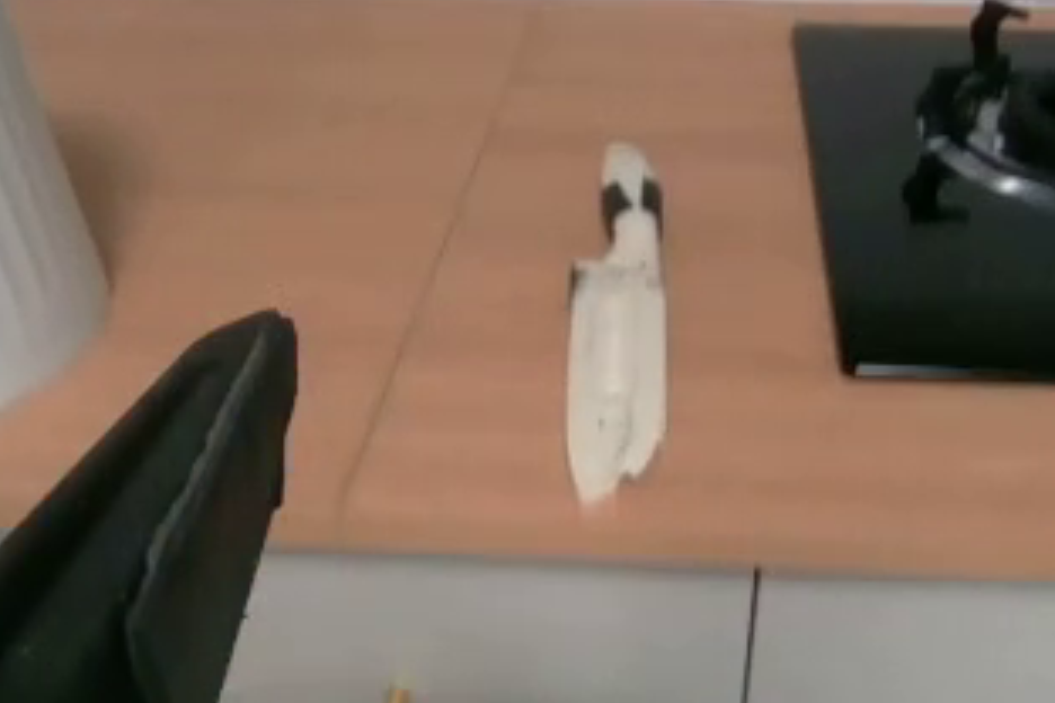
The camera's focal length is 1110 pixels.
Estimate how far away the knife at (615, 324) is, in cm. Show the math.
True span ≈ 4.2 cm
Edges: (569, 324), (664, 324)
Apparent span = 664 - 569 = 95 px
Depth = focal length × true span / apparent span = 1110 × 4.2 / 95 = 49.1 cm
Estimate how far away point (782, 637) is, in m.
0.462
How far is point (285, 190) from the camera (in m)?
0.610
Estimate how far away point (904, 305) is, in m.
0.515
